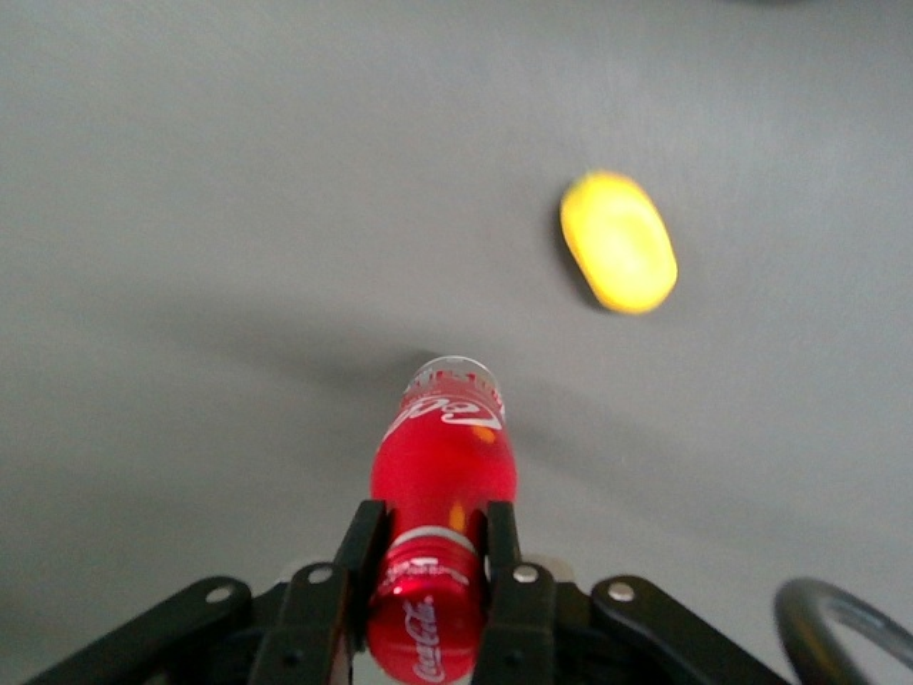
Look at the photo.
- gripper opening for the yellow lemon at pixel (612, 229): 5.0 cm
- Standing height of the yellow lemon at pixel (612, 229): 3.7 cm
